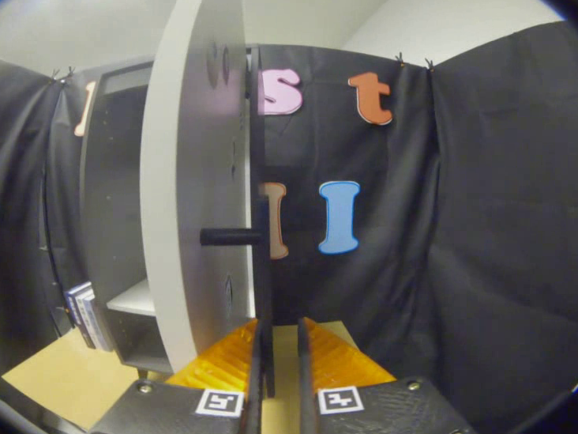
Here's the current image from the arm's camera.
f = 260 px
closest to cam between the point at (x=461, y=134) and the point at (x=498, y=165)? the point at (x=498, y=165)
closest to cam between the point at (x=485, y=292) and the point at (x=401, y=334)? the point at (x=485, y=292)
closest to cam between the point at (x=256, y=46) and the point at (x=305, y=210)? the point at (x=256, y=46)
